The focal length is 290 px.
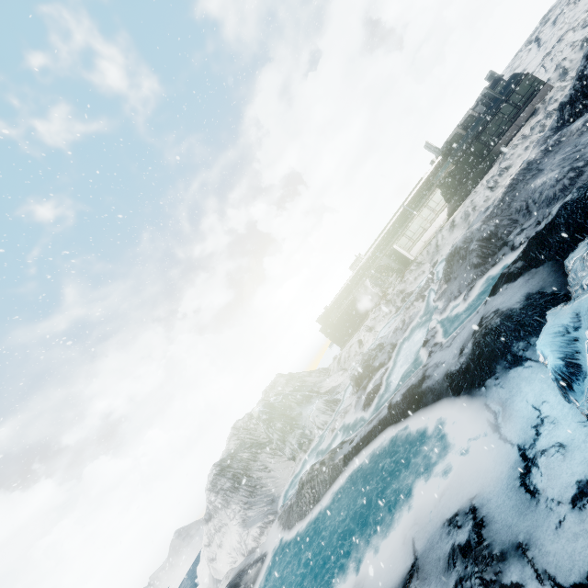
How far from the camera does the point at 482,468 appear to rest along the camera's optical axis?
7.14 meters

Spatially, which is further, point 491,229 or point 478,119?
point 478,119

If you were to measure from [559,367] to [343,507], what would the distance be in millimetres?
10438

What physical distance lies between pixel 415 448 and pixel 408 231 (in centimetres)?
2600

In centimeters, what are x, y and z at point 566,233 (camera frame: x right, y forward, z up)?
(852, 920, 188)

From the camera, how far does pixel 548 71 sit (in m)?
30.2

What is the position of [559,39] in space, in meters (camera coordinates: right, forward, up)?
(29.37, 32.47, 28.16)

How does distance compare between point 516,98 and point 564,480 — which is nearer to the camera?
point 564,480

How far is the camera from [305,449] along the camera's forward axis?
23047 millimetres

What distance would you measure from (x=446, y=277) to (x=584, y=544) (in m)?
15.8

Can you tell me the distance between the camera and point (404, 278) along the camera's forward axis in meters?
30.4

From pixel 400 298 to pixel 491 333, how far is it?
20.4m

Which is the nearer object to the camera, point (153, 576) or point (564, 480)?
point (564, 480)

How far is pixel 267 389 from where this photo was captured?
3478 centimetres

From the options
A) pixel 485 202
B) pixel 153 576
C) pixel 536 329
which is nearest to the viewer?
pixel 536 329

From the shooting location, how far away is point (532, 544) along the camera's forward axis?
4773 millimetres

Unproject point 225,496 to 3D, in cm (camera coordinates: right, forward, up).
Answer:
(-521, 2236, -1541)

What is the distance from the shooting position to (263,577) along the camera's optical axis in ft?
47.8

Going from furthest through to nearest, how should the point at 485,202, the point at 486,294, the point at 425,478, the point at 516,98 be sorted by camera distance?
the point at 516,98 > the point at 485,202 > the point at 486,294 > the point at 425,478

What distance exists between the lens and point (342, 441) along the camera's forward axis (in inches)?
672

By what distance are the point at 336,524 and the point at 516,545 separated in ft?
29.5

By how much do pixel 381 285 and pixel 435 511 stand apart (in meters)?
37.0

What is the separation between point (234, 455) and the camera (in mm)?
26984
